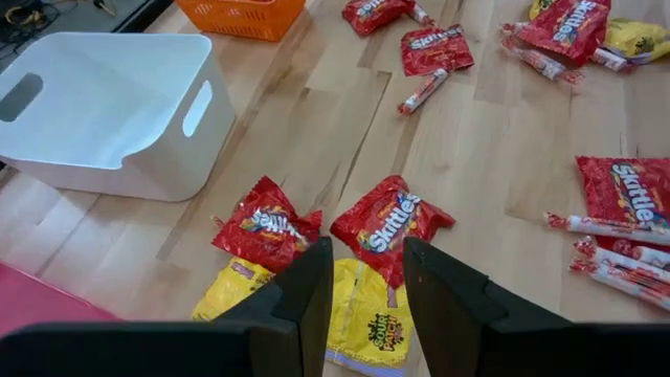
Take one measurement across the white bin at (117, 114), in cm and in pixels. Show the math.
Real span ~ 15.5 cm
Edge pixels: (115, 194), (118, 35)
Span in the image = sqrt((118 - 115)**2 + (194 - 35)**2) = 159 px
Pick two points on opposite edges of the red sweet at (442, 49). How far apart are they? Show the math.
Real span ~ 7.0 cm
Edge pixels: (402, 54), (468, 46)
Span in the image = sqrt((468 - 402)**2 + (54 - 46)**2) = 66 px
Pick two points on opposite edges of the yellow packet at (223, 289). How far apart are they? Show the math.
Real span ~ 5.9 cm
Edge pixels: (191, 313), (256, 265)
Span in the image = sqrt((256 - 191)**2 + (313 - 265)**2) = 81 px
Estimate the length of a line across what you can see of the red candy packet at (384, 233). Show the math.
Real span ~ 6.6 cm
Edge pixels: (362, 259), (417, 197)
Span in the image = sqrt((417 - 362)**2 + (259 - 197)**2) = 83 px
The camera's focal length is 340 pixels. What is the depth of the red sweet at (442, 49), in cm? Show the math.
Depth = focal length * real span / span in the image = 340 * 7.0 / 66 = 36.1 cm
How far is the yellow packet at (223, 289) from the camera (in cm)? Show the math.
Depth = focal length * real span / span in the image = 340 * 5.9 / 81 = 24.8 cm
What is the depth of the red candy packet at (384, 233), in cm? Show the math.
Depth = focal length * real span / span in the image = 340 * 6.6 / 83 = 27.0 cm
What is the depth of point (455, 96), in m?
0.34
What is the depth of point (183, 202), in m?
0.31
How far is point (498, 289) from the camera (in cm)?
7.1
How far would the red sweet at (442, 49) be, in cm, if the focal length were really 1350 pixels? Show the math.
Depth = focal length * real span / span in the image = 1350 * 7.0 / 66 = 143.2 cm
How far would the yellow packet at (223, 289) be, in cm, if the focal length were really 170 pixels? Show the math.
Depth = focal length * real span / span in the image = 170 * 5.9 / 81 = 12.4 cm
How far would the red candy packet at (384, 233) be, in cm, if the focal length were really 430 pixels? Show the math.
Depth = focal length * real span / span in the image = 430 * 6.6 / 83 = 34.2 cm
